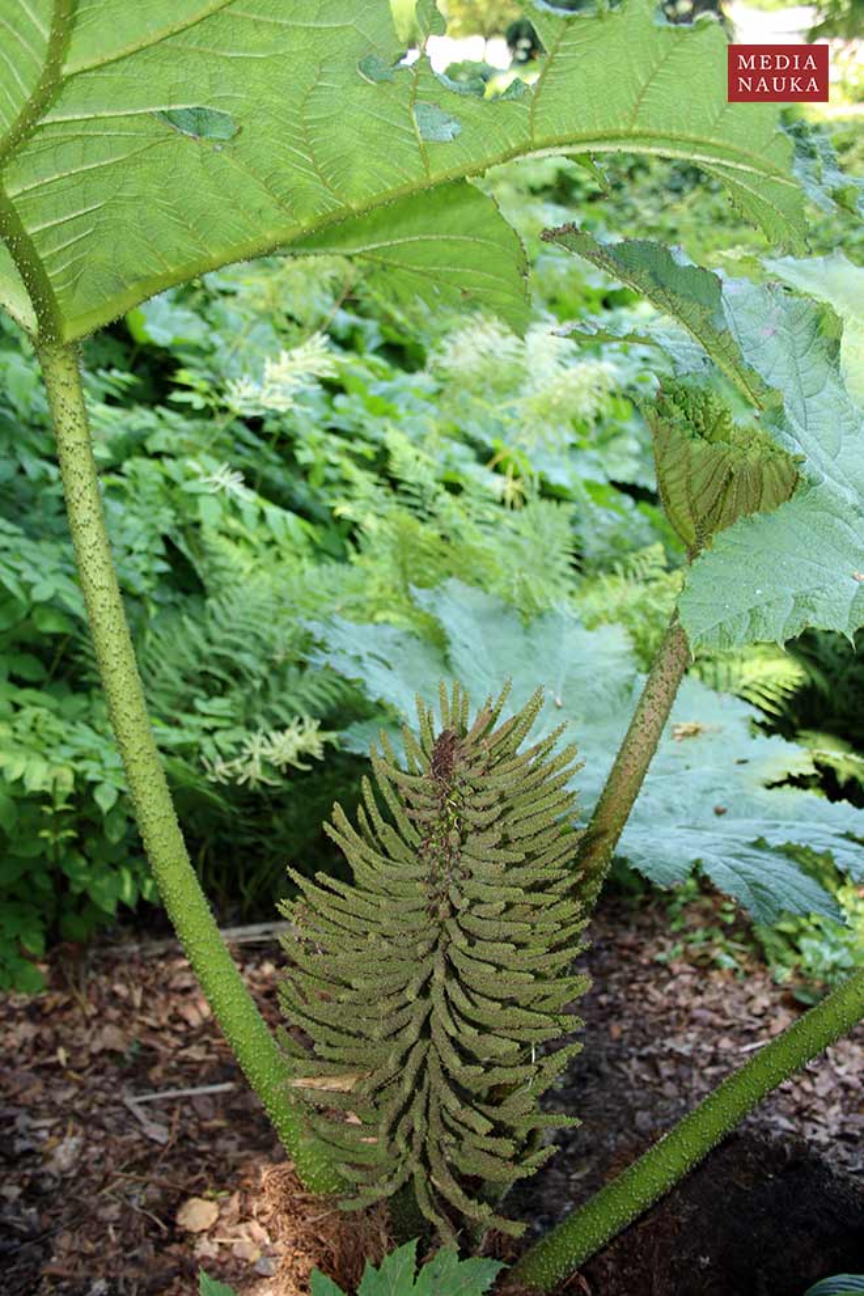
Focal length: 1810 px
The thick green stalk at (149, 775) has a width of 0.03 m.
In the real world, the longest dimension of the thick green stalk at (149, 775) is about 0.85 m.
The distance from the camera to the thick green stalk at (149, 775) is 1.75 m.
